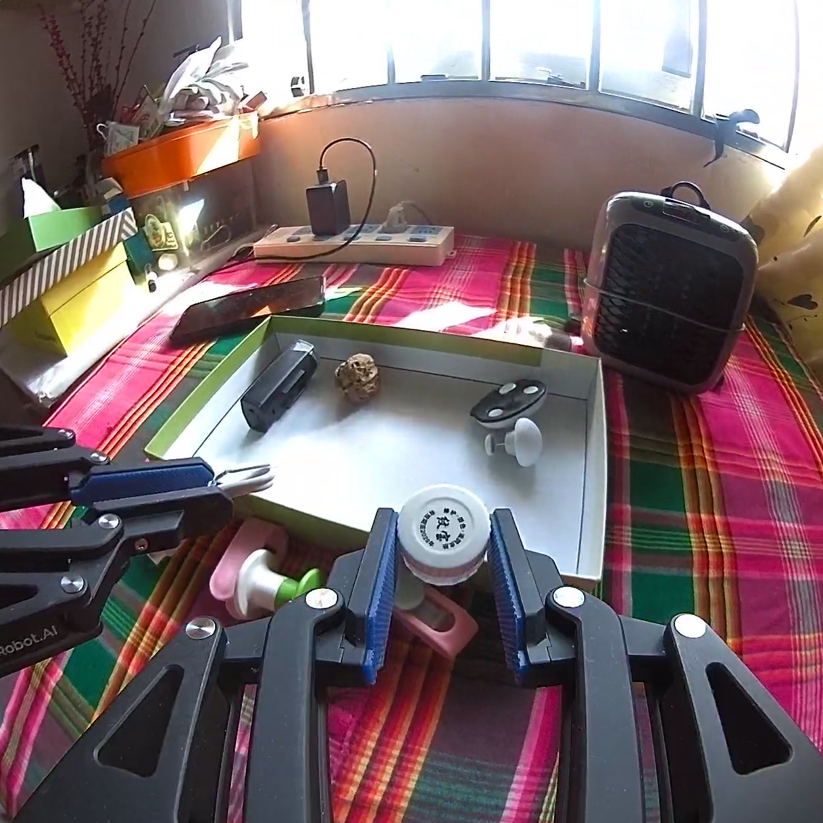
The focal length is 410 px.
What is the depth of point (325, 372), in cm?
28.2
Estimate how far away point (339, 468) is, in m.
0.222
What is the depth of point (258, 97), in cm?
42.2
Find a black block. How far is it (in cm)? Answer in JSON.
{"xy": [279, 386], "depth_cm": 23.9}
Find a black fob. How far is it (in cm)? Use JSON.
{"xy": [508, 400], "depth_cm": 23.3}
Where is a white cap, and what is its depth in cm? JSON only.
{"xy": [443, 527], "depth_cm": 10.9}
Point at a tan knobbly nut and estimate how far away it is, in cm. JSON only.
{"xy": [358, 375], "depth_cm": 24.2}
